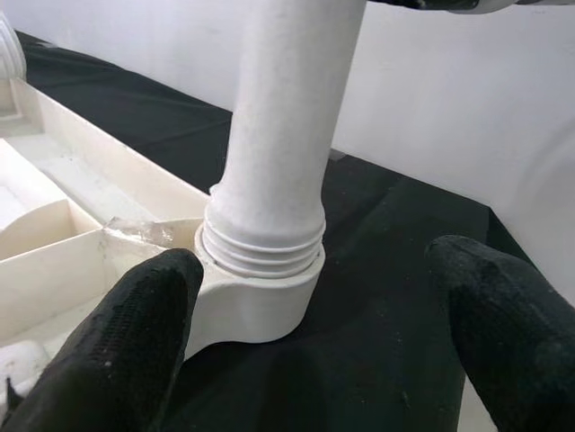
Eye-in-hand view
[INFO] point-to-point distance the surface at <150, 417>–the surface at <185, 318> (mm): 23
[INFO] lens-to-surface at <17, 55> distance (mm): 300
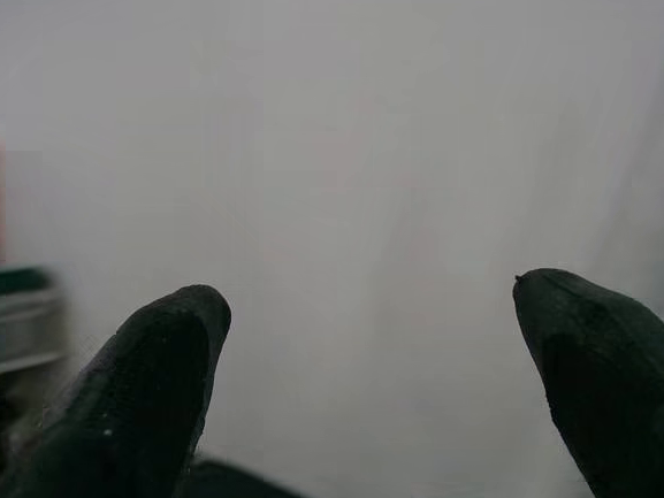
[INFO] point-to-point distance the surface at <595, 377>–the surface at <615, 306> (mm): 12
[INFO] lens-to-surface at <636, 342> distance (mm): 66
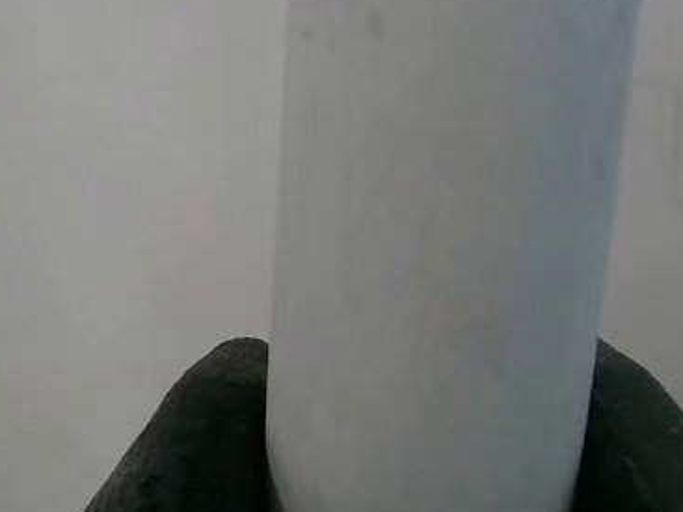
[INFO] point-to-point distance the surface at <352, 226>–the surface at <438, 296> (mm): 9
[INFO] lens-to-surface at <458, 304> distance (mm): 60
